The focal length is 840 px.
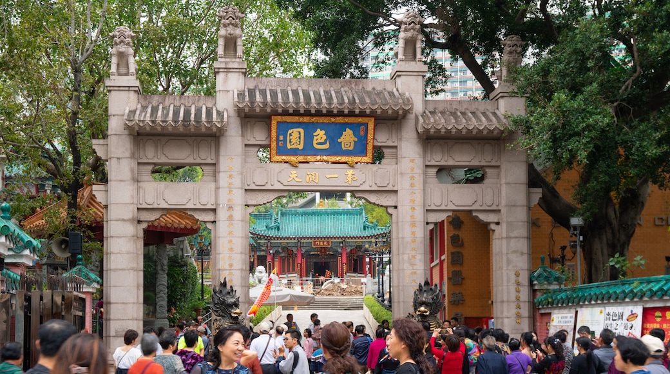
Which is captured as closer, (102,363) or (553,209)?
(102,363)

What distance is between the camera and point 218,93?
16844 millimetres

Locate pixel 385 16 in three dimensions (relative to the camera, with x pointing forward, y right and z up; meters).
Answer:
(20.44, 1.23, 4.16)

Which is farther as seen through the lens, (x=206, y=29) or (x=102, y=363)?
(x=206, y=29)

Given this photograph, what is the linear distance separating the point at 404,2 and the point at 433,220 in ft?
20.2

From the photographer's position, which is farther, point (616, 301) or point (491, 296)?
point (491, 296)

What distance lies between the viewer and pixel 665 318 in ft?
36.6

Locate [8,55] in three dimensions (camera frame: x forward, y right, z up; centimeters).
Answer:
(1524, -594, 239)

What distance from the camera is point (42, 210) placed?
2064 cm

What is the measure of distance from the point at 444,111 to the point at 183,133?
537 cm

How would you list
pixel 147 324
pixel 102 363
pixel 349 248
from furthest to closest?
pixel 349 248 > pixel 147 324 > pixel 102 363

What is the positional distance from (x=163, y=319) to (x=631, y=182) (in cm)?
1423

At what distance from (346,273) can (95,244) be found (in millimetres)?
29935

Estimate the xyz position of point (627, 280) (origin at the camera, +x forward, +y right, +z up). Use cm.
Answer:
(1268, 442, -141)

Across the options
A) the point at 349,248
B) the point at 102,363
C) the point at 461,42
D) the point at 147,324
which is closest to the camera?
the point at 102,363

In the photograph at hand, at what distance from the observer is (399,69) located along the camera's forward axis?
17.3 m

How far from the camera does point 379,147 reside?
17344mm

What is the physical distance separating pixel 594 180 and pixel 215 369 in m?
10.4

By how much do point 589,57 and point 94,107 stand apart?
10.4 m

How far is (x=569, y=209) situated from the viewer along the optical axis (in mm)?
18219

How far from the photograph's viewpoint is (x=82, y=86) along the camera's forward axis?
18125 mm

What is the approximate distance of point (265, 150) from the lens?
26.5 metres

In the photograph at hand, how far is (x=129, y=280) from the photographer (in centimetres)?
1622
